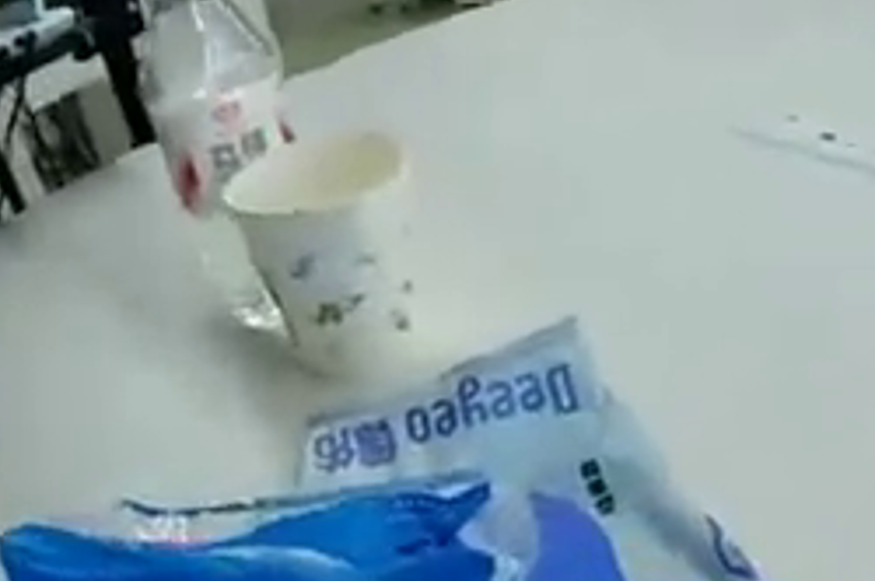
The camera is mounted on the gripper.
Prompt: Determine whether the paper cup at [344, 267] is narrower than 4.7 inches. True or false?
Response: true

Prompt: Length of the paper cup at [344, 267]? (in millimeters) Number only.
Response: 97

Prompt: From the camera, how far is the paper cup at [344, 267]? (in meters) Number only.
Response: 0.257

